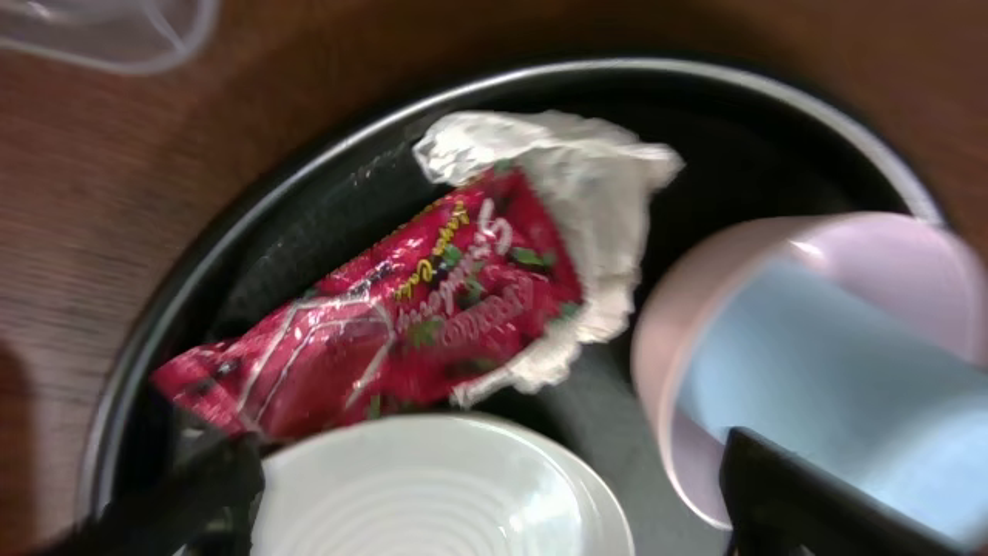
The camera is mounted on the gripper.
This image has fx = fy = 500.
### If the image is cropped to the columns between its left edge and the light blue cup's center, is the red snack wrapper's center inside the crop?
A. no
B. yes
B

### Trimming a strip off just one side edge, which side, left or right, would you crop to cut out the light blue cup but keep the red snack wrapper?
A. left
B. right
B

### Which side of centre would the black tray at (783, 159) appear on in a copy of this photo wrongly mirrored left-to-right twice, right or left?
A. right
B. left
A

